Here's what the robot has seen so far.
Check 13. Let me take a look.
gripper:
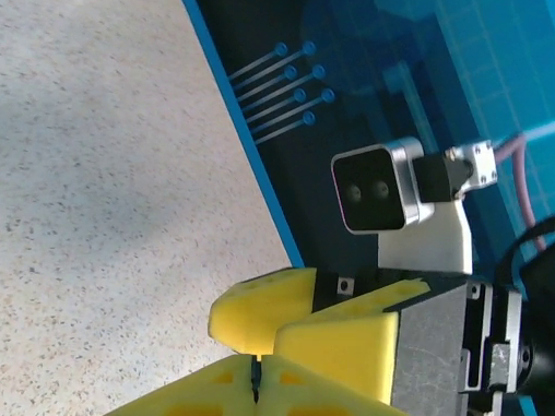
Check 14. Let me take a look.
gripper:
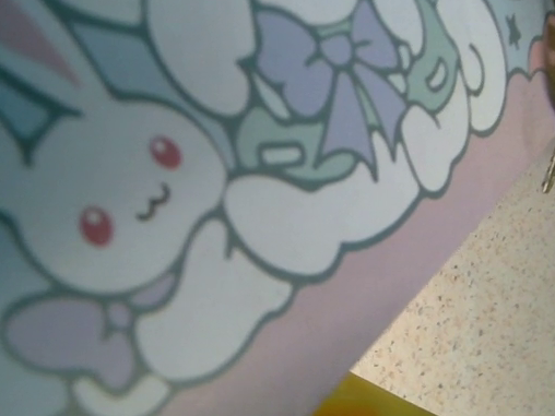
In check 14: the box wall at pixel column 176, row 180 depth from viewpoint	4.2 cm
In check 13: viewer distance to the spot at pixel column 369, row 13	60.4 cm
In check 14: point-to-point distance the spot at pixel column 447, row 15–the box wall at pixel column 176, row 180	4.9 cm
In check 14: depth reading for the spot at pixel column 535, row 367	27.8 cm
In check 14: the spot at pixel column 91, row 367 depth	3.7 cm
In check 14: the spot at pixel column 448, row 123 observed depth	6.4 cm
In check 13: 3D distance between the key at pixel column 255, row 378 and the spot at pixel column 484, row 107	59.4 cm
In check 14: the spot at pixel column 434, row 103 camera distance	6.3 cm
